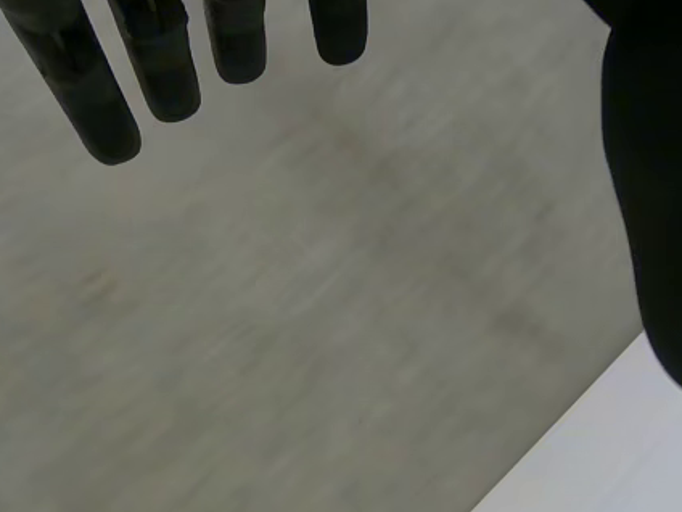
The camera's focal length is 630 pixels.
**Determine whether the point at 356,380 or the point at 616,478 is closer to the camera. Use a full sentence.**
In the comparison between the point at 356,380 and the point at 616,478, the closer to the camera is the point at 616,478.

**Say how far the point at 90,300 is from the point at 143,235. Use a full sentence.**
A straight line from the point at 90,300 to the point at 143,235 would be 7.8 centimeters long.

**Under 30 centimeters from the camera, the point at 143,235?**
No

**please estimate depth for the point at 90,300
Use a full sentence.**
The range from the camera to the point at 90,300 is 60.2 centimeters.

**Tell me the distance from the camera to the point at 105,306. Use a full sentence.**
The camera is separated from the point at 105,306 by 60.2 centimeters.

